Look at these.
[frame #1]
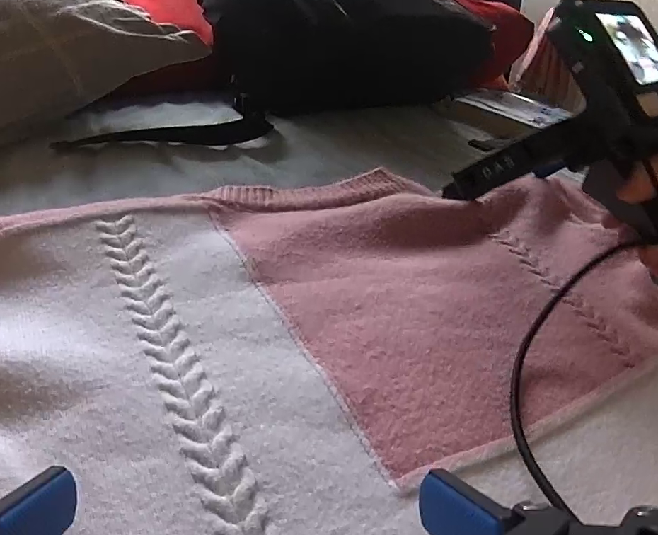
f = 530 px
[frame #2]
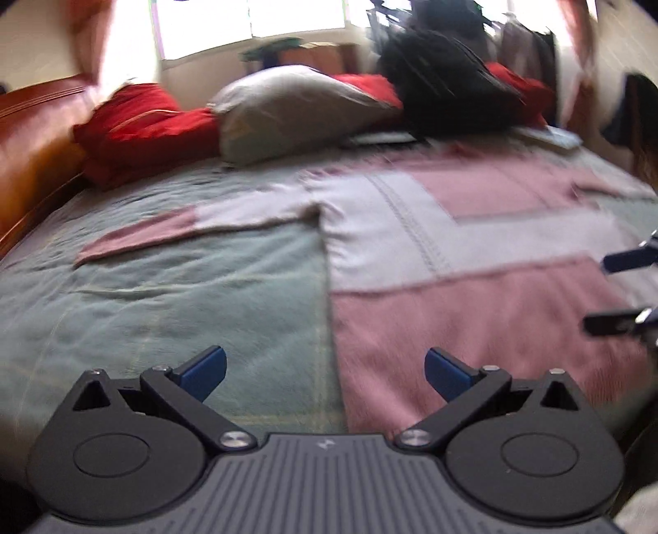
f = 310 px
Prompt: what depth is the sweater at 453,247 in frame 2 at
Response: about 0.266 meters

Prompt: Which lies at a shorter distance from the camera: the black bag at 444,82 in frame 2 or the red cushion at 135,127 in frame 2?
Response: the black bag

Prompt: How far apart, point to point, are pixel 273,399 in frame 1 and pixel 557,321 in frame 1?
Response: about 0.170 meters

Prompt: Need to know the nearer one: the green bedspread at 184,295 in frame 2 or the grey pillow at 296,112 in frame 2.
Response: the green bedspread

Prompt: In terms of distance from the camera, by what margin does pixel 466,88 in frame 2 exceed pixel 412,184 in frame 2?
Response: about 0.202 meters

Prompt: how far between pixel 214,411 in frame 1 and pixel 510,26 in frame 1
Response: about 0.960 meters

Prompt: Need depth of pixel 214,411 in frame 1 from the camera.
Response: about 0.182 meters

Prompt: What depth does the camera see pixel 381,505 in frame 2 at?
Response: about 0.040 meters

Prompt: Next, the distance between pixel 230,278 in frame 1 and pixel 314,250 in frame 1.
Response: about 0.054 meters

